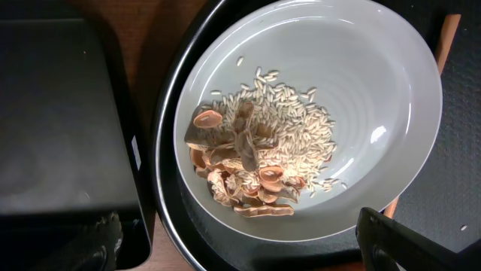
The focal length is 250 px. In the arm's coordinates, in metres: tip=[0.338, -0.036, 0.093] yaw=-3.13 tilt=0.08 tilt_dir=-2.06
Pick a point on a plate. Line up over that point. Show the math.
Plate: at (343, 47)
Going straight down, the gripper lands at: (235, 141)
Offset right in the image ≈ 0.073 m
Offset up in the image ≈ 0.061 m
Image right, in the arm's axes = (cos(yaw), sin(yaw)) = (cos(-3.13), sin(-3.13)) = (-1.000, -0.012)
Image up, in the arm's axes = (-sin(yaw), cos(yaw)) = (0.012, -1.000)
Move = offset right * image right + offset up * image up = 0.073 * (-1.000, -0.012) + 0.061 * (0.012, -1.000) = (-0.072, -0.062) m
New position = tip + move = (0.338, -0.036) + (-0.072, -0.062) = (0.266, -0.098) m
Length of the move = sqrt((-0.072)^2 + (-0.062)^2) = 0.095 m
Lined up to begin with (within 0.02 m)? 0.095 >= 0.02, so no
